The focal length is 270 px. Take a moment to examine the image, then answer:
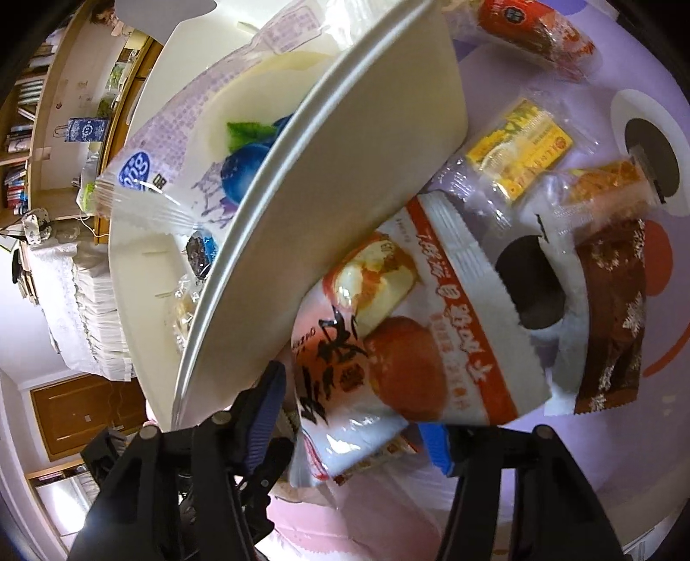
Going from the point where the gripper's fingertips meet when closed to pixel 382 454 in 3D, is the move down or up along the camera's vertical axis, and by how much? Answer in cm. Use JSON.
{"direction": "down", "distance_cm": 5.5}

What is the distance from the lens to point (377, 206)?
0.092m

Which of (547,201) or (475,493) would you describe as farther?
(547,201)

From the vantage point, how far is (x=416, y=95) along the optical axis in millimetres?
51

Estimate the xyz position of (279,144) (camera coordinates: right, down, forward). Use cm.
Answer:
(-1.3, -2.9, 4.3)

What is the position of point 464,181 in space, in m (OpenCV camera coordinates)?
(0.052, -0.051, 0.101)

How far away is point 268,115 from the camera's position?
2.07 inches

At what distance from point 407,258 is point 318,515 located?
28.8cm

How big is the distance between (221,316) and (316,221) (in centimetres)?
4.1

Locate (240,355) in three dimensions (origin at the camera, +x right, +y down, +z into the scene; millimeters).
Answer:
(-51, 28, 119)

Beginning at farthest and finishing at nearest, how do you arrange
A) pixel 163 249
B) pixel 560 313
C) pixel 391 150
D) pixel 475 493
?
pixel 163 249, pixel 560 313, pixel 391 150, pixel 475 493

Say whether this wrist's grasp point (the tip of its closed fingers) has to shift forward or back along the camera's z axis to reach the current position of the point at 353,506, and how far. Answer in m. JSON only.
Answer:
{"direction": "forward", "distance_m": 0.051}

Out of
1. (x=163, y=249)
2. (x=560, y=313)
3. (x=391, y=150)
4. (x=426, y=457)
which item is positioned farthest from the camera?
(x=163, y=249)

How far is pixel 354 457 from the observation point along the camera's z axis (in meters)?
0.087

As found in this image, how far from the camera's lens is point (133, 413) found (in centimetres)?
213.2

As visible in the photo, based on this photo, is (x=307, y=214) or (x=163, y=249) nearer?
(x=307, y=214)

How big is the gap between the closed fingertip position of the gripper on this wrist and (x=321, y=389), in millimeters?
38

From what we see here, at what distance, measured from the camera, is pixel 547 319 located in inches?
3.59

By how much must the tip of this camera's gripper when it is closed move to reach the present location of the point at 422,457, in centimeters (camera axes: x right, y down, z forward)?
(4.6, 6.2, 0.7)

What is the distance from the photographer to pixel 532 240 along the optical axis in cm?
9.1

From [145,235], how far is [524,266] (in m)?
0.378

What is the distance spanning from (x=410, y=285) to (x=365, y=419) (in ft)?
0.155

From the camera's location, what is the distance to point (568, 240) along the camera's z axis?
0.071m

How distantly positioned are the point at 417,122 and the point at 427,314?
5.7 centimetres

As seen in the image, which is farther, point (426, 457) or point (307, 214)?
point (426, 457)

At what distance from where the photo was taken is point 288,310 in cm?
11.7
